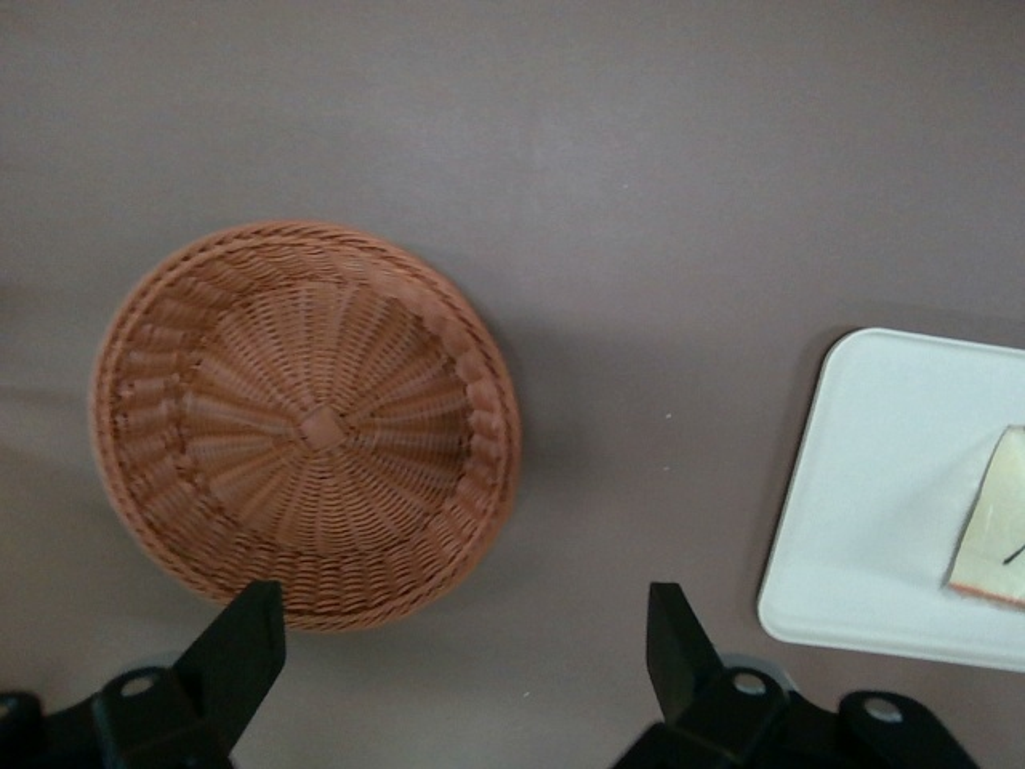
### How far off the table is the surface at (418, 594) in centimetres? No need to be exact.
6

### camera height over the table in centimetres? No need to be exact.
46

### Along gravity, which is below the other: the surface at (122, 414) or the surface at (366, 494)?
surface at (366, 494)

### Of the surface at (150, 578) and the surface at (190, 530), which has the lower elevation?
surface at (150, 578)

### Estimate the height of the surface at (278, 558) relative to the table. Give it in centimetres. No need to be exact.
2

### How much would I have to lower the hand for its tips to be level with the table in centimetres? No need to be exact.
31

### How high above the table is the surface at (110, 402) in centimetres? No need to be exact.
5

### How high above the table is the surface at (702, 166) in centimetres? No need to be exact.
0

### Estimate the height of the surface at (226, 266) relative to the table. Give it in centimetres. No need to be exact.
4

